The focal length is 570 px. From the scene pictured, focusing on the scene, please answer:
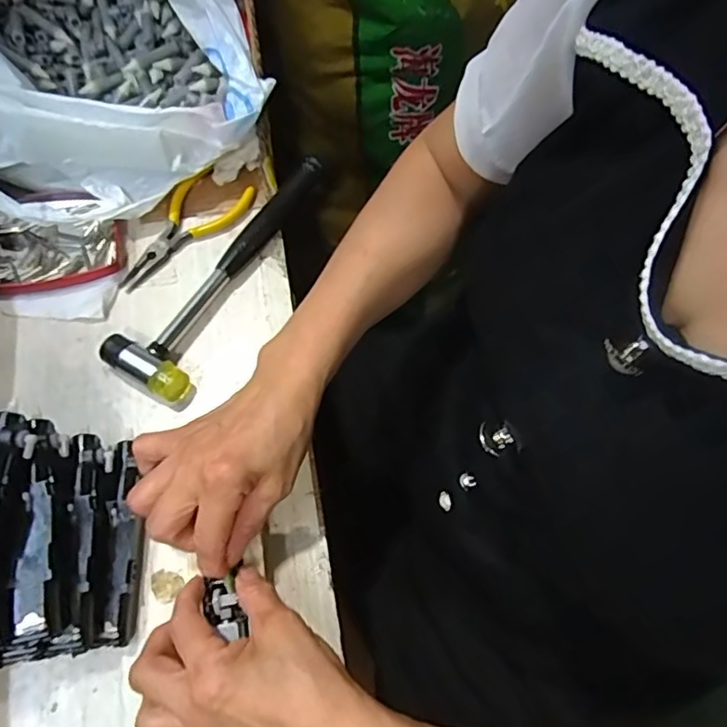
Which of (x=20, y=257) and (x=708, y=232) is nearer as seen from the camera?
(x=708, y=232)

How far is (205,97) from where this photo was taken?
1.522 ft

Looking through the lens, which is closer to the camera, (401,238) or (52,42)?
(401,238)

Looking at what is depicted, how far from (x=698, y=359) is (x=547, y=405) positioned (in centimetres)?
7.9

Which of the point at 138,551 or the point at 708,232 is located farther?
the point at 138,551

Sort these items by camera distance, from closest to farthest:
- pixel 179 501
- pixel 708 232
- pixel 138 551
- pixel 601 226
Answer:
pixel 708 232, pixel 601 226, pixel 179 501, pixel 138 551

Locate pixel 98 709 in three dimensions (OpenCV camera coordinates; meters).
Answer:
(-0.151, 0.197, 0.325)

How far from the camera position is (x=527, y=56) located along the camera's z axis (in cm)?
27.0

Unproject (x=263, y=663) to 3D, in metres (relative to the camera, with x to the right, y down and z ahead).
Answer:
(-0.046, 0.139, 0.265)

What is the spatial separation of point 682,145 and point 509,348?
110mm

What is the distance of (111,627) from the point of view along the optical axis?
1.073ft

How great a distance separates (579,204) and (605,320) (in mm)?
49

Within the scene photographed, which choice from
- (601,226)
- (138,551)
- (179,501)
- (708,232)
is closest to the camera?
(708,232)

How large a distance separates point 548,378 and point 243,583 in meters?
0.199

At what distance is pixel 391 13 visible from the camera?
0.475m

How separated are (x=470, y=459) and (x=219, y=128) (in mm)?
301

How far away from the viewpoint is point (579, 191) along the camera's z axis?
0.779ft

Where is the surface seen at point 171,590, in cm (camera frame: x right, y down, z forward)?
(-11.8, 14.0, 35.1)

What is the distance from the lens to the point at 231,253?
43.8 centimetres

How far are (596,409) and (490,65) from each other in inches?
7.70

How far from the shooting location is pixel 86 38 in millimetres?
491

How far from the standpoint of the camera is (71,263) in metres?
0.441

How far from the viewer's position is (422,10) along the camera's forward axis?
48.2cm
